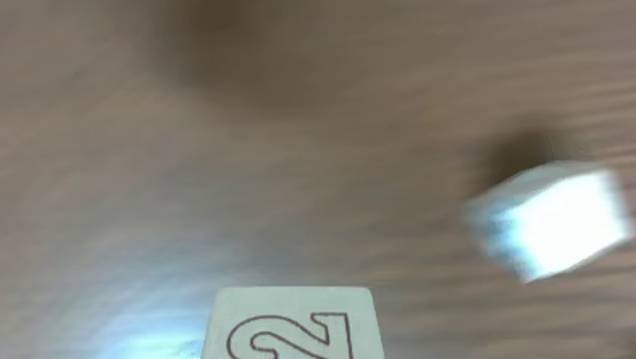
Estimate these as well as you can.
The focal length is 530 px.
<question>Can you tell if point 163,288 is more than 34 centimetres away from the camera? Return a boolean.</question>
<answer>false</answer>
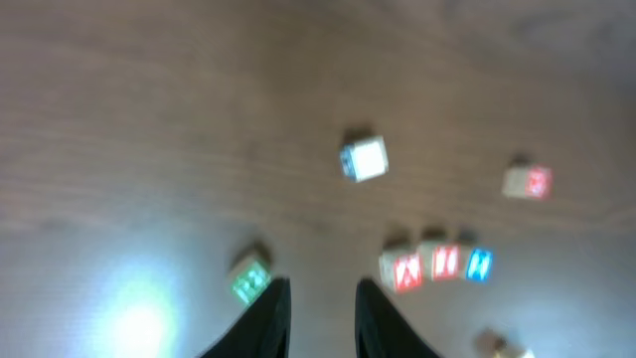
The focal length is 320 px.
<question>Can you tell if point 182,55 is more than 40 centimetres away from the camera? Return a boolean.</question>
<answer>false</answer>
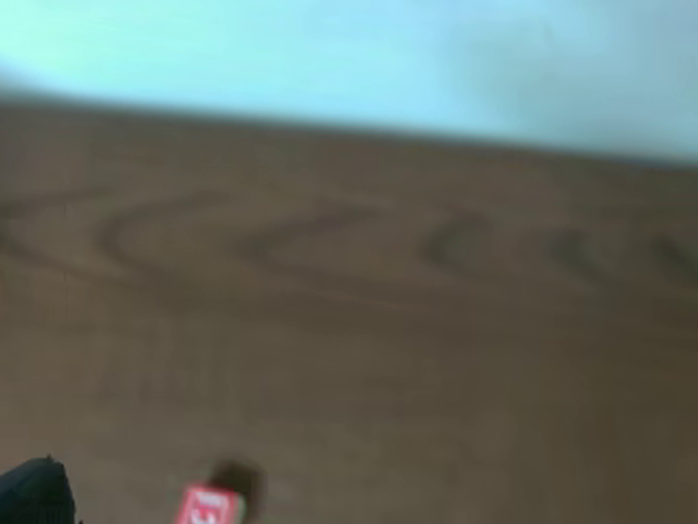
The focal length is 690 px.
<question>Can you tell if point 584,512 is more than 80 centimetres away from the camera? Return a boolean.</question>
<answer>false</answer>
